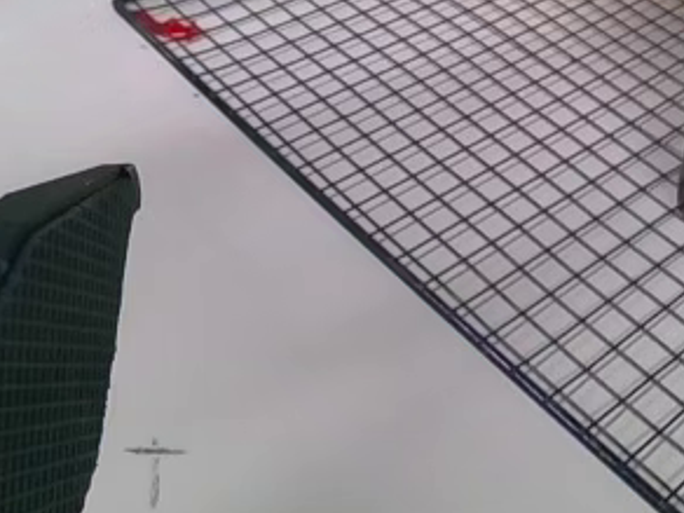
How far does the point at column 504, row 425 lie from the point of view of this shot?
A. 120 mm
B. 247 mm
B.
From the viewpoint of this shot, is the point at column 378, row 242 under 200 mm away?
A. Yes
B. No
B.
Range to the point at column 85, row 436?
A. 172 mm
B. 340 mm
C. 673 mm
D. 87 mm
D.
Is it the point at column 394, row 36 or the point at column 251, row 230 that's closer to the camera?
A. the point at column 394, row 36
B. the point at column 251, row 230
B.
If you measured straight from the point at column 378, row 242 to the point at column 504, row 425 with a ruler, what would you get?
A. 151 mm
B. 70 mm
B.
